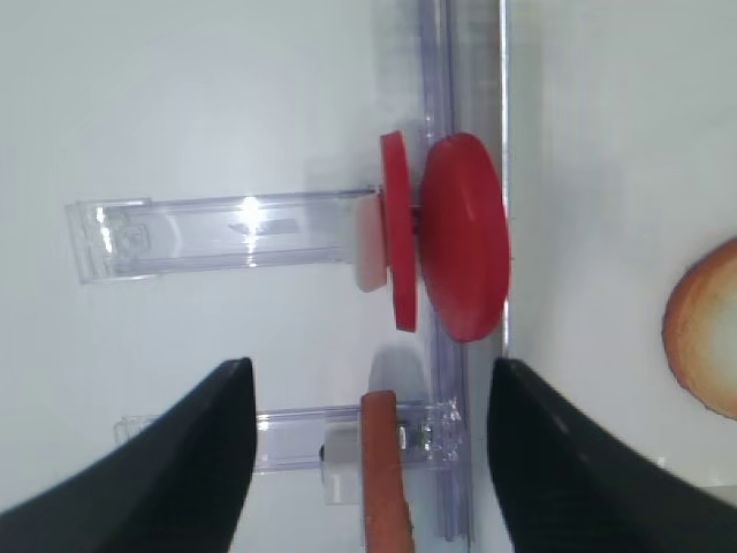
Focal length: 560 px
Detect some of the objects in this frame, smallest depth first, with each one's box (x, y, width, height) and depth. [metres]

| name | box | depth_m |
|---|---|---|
| red plastic disc | [381, 131, 36, 201] | 0.196 |
| red plastic disc | [419, 134, 91, 207] | 0.204 |
| clear plastic rail | [67, 190, 305, 92] | 0.275 |
| clear plastic rail | [114, 403, 350, 71] | 0.302 |

